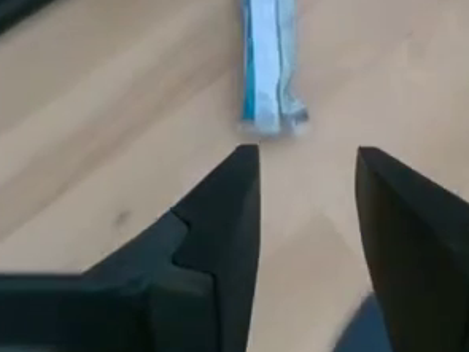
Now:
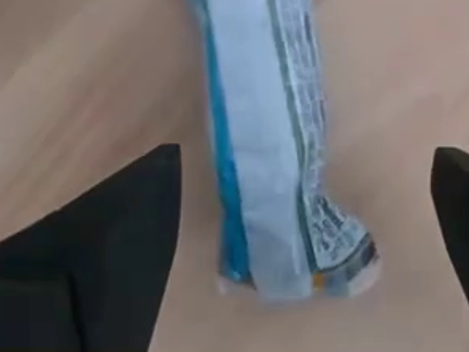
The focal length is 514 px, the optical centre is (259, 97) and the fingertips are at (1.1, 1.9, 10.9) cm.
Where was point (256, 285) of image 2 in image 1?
[256, 120]
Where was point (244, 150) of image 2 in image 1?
[259, 64]
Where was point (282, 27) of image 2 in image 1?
[280, 21]
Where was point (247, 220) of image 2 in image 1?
[256, 91]
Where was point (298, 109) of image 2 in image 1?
[283, 54]
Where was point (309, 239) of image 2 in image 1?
[280, 103]
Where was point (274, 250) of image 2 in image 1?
[265, 104]
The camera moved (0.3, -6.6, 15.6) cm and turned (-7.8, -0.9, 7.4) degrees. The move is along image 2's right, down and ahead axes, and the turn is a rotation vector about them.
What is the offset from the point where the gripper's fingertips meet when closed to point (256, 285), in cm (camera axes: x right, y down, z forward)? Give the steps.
Same point in image 1: (256, 120)
Lens distortion: small
With the camera's turn undone = (256, 120) rotated by (7.8, 0.9, -7.4) degrees = (263, 50)
Shift in y = 50 - 285 = -235 px
Pixels from centre = 50 - 97 = -47 px
Depth = (focal length * move down - pixels from centre * move ahead) / shift = (514 * (-6.6) - (-47) * 15.6) / (-235) = (-3392.4 - (-733.2)) / (-235) = -2659.2 / (-235) = 11.3 cm
Right of the camera = (x - centre x) * depth / focal length = (256 - 259) * 11.3 / 514 = -0.1 cm
Down from the camera = (y - centre y) * depth / focal length = (285 - 97) * 11.3 / 514 = 4.1 cm
From the fingertips = (right, down, depth) - fingertips = (-0.1, 4.1, 11.3) - (1.1, 1.9, 10.9) = (-1.2, 2.2, 0.4) cm
Between the fingers? no
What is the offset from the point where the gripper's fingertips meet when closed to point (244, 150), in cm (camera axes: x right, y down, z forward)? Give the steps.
Same point in image 1: (259, 64)
Lens distortion: small
With the camera's turn undone = (259, 64) rotated by (7.8, 0.9, -7.4) degrees = (258, -7)
Shift in y = -7 - 150 = -157 px
Pixels from centre = -7 - 97 = -104 px
Depth = (focal length * move down - pixels from centre * move ahead) / shift = (514 * (-6.6) - (-104) * 15.6) / (-157) = (-3392.4 - (-1622.4)) / (-157) = -1770 / (-157) = 11.3 cm
Right of the camera = (x - centre x) * depth / focal length = (244 - 259) * 11.3 / 514 = -0.3 cm
Down from the camera = (y - centre y) * depth / focal length = (150 - 97) * 11.3 / 514 = 1.2 cm
From the fingertips = (right, down, depth) - fingertips = (-0.3, 1.2, 11.3) - (1.1, 1.9, 10.9) = (-1.4, -0.7, 0.4) cm
Between the fingers? maybe
